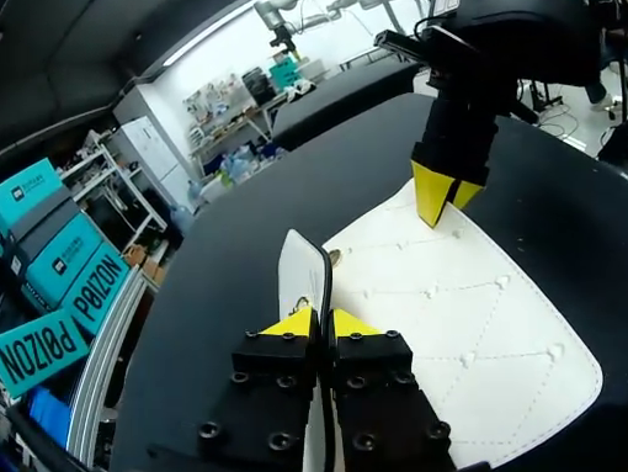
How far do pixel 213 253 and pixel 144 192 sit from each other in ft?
12.719

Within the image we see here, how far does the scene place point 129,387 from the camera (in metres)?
0.273

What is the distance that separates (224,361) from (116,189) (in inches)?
155.32

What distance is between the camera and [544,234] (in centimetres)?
14.5

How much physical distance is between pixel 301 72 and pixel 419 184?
4.585m

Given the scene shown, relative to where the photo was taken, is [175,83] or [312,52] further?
[175,83]

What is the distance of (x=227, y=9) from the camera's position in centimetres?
311.0

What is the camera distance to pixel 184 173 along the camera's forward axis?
14.016ft

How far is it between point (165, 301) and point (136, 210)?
3.555 m

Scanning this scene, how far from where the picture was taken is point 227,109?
4468 mm

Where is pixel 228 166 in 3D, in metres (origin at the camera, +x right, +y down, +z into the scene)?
(-1.328, -1.047, 3.776)

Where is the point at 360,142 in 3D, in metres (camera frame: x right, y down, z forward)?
(0.087, -0.176, 0.464)

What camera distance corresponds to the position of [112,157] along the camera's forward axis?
3025mm

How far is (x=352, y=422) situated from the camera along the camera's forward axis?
56 mm

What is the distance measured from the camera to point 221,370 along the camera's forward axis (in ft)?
0.747

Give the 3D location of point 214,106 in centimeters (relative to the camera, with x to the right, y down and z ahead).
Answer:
(-198.1, -250.7, 441.7)

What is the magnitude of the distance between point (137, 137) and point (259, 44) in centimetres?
277.3

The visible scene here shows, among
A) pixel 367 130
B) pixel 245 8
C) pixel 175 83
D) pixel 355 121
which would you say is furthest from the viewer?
pixel 175 83

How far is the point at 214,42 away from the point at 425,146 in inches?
214.67

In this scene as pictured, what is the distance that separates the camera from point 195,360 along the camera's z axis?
0.842 ft

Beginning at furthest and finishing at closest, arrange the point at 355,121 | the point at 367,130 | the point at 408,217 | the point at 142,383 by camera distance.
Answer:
the point at 355,121 → the point at 367,130 → the point at 142,383 → the point at 408,217

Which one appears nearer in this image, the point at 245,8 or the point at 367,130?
the point at 367,130

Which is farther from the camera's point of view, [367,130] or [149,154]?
[149,154]
